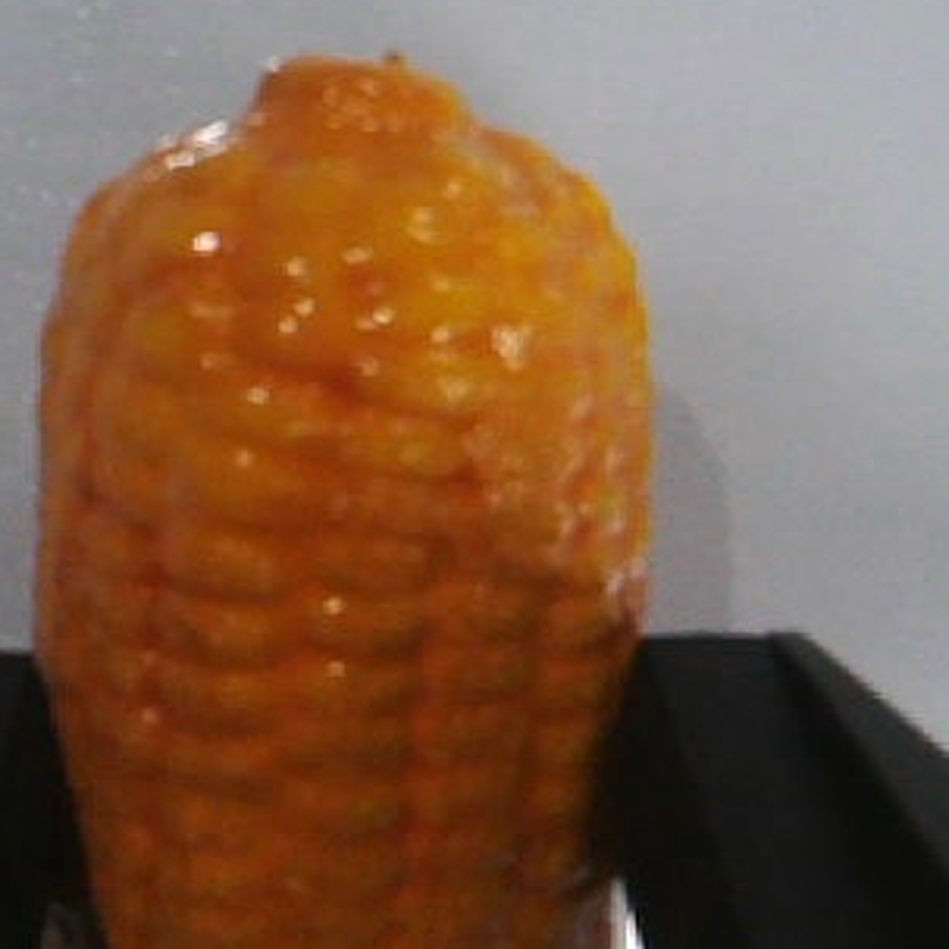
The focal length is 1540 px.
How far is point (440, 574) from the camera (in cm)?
10.0
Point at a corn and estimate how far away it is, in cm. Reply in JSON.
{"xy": [346, 521], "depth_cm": 9.8}
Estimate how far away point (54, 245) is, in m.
0.153
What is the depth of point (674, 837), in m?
0.100
